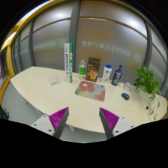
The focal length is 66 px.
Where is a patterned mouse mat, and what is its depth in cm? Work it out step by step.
Location: (89, 90)
Opposite edges: (78, 86), (104, 93)
Span in the image = √((104 − 78)² + (93 − 86)²) = 27 px
Real span ≈ 24.8 cm
Distance = focal length × real span / span in the image = 66 × 24.8 / 27 = 60.6 cm
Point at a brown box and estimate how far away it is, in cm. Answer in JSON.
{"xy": [93, 69], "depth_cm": 60.7}
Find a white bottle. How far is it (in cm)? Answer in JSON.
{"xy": [107, 73], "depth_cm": 60.7}
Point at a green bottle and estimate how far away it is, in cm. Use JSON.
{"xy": [82, 69], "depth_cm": 64.0}
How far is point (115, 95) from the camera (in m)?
0.558
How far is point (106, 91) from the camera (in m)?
0.590
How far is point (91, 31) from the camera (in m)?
0.558
